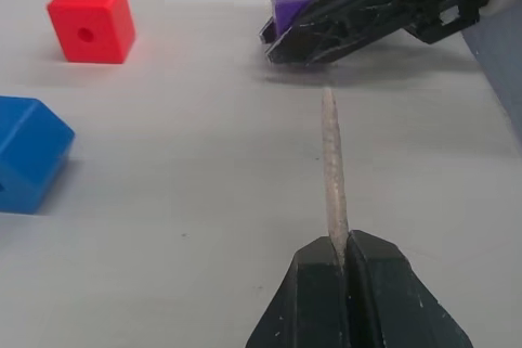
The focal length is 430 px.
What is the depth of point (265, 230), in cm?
14.7
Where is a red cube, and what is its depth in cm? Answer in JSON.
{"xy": [90, 22], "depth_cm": 19.7}
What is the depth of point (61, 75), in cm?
20.7
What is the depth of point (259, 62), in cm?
22.1
